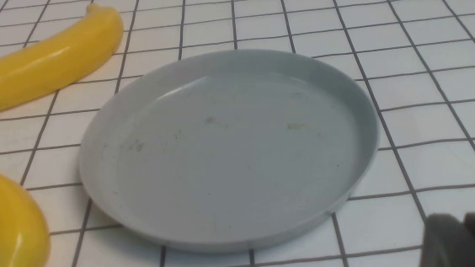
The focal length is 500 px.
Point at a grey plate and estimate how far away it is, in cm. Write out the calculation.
Pixel: (227, 152)
Opposite edges: (81, 151), (376, 151)
Span in the image = 376 - 81 = 295 px
True span ~ 18.1 cm
Distance = focal length * true span / span in the image = 500 * 18.1 / 295 = 30.7 cm
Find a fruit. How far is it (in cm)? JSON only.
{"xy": [56, 61], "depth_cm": 38.4}
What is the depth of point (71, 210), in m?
0.304
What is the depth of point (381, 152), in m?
0.321
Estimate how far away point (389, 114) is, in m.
0.349
